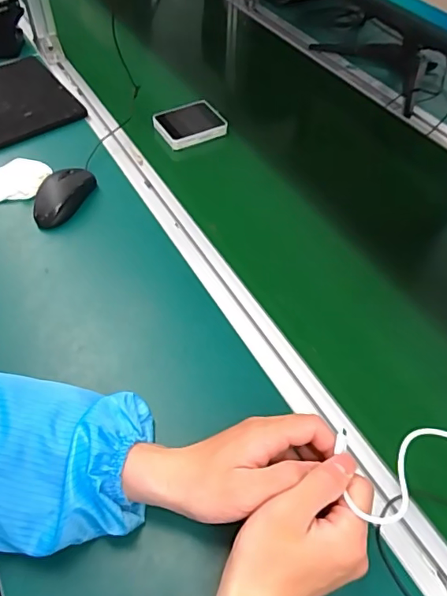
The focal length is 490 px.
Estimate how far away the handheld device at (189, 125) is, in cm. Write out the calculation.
Opposite edges: (160, 134), (222, 116)
True size ≈ 10.4 cm
Apparent size = √((222 − 160)² + (134 − 116)²) = 65 px
Distance from the camera = focal length × true size ÷ apparent size = 490 × 10.4 ÷ 65 = 78.4 cm
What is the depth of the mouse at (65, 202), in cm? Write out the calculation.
Opposite edges: (86, 169), (38, 227)
True size ≈ 10.3 cm
Apparent size = √((86 − 38)² + (227 − 169)²) = 75 px
Distance from the camera = focal length × true size ÷ apparent size = 490 × 10.3 ÷ 75 = 67.3 cm
